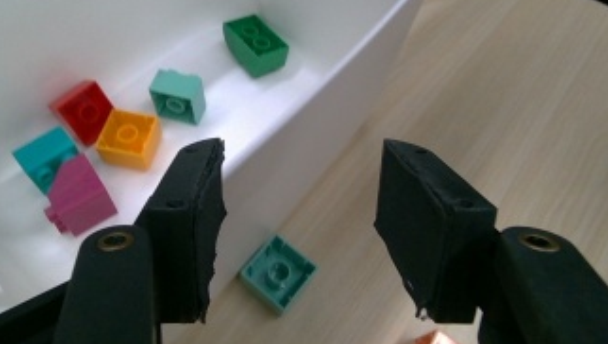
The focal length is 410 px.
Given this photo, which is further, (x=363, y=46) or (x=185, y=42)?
(x=185, y=42)

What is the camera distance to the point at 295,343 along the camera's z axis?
23.4 centimetres

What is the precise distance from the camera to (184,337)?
0.23 metres

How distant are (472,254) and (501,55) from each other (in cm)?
37.1

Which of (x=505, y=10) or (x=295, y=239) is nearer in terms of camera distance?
(x=295, y=239)

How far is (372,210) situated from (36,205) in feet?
0.71

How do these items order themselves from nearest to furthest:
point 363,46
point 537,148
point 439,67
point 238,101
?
point 363,46, point 238,101, point 537,148, point 439,67

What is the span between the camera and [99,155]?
252 mm

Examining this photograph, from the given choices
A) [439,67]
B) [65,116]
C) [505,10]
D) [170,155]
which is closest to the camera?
[65,116]

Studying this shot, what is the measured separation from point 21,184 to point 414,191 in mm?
264

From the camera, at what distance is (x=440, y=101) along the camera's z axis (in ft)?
1.12

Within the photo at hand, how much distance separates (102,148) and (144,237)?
0.652 feet

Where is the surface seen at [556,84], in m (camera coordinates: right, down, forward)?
(0.217, -0.077, 0.371)

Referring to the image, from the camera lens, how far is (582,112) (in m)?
0.36

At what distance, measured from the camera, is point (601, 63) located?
393 mm

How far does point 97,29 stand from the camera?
0.845 feet

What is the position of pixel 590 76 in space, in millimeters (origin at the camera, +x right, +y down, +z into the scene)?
(252, -85, 381)

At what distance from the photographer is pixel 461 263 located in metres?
0.07

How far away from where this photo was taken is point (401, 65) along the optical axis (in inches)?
14.09

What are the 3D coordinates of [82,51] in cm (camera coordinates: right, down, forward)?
(-14.8, -8.0, 25.6)

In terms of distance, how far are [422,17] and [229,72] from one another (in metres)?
0.20

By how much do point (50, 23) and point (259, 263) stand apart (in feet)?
0.62

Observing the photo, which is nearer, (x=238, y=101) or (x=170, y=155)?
(x=170, y=155)
